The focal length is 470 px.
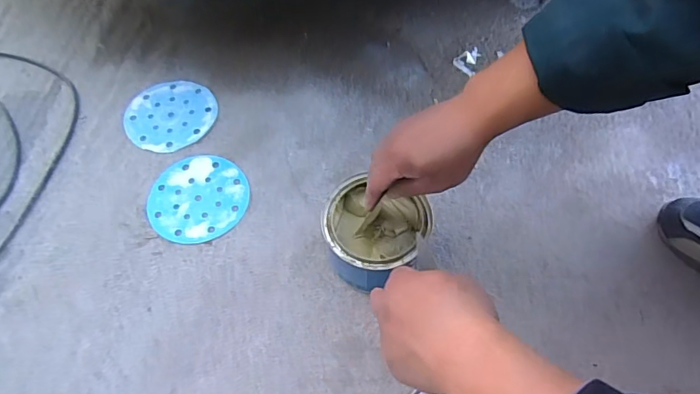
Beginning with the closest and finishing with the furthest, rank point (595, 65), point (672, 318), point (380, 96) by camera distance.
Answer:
1. point (595, 65)
2. point (672, 318)
3. point (380, 96)

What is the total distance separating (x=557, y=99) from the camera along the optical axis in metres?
0.388

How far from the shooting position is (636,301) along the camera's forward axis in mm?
581

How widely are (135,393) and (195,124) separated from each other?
0.408 metres

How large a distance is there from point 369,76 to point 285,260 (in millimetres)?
363

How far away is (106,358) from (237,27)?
609 mm

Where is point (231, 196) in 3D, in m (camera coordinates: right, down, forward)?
(-0.173, 0.001, 0.699)

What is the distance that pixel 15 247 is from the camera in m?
0.677

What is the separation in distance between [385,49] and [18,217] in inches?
24.79

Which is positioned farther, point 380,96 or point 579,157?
point 380,96

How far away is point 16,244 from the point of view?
2.227ft

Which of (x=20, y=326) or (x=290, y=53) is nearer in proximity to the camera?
(x=20, y=326)

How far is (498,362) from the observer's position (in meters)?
0.271

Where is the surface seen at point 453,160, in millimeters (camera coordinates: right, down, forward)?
(97, -33, 437)

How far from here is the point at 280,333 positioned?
586 mm

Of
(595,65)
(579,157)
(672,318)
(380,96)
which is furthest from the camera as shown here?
(380,96)

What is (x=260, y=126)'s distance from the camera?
77.0cm

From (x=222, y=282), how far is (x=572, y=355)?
18.01 inches

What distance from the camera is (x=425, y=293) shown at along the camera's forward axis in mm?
328

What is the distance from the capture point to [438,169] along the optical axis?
441 mm

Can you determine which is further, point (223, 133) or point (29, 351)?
point (223, 133)

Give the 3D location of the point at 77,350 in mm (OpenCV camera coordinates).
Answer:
(-338, 192, 589)

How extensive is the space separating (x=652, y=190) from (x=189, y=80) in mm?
753
